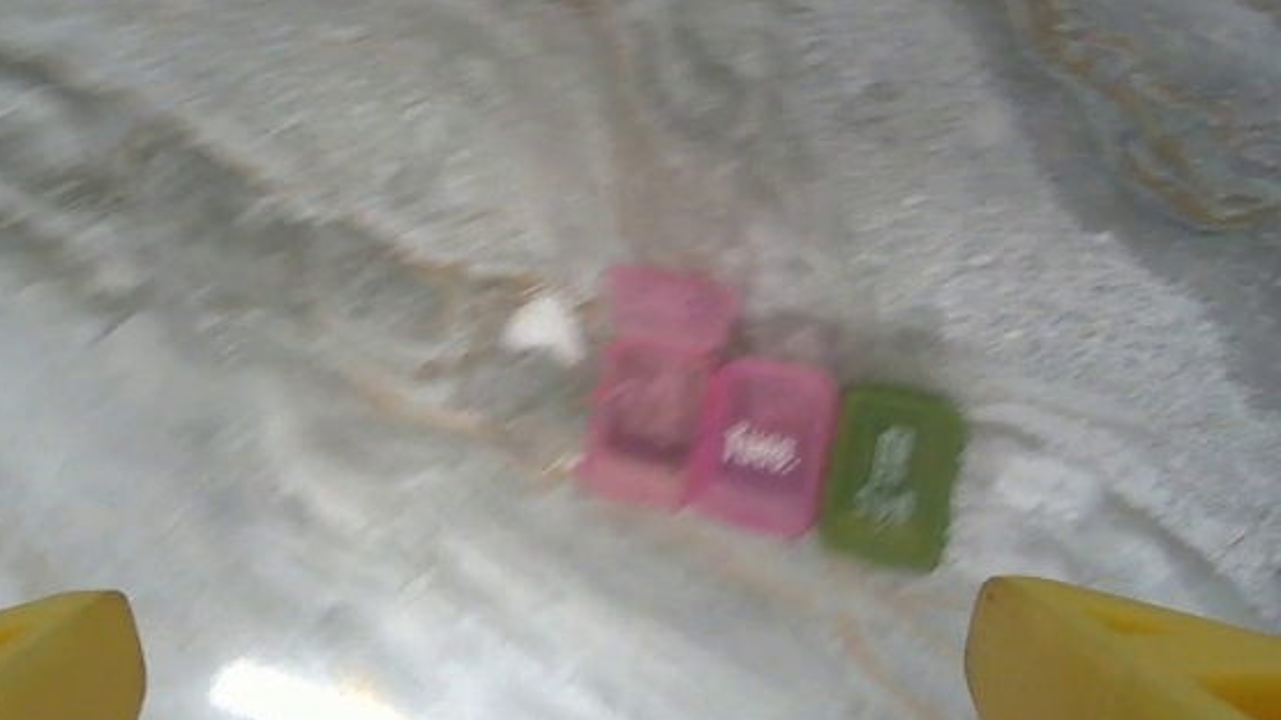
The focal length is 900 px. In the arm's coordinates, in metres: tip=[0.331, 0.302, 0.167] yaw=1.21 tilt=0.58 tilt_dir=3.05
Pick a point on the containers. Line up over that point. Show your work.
Containers: pixel (762, 437)
Going straight down, the gripper lands at: (645, 490)
Gap right in the image ~ 0.029 m
Gap up in the image ~ 0.013 m
Image right, in the arm's axes = (cos(yaw), sin(yaw)) = (cos(1.21), sin(1.21)) = (0.353, 0.936)
Image up, in the arm's axes = (-sin(yaw), cos(yaw)) = (-0.936, 0.353)
Move = gap right * image right + gap up * image up = 0.029 * (0.353, 0.936) + 0.013 * (-0.936, 0.353) = (-0.002, 0.032) m
New position = tip + move = (0.331, 0.302) + (-0.002, 0.032) = (0.329, 0.334) m
Distance to move = sqrt((-0.002)**2 + 0.032**2) = 0.032 m
Lined up before the move (within 0.02 m)? 0.032 >= 0.02, so no
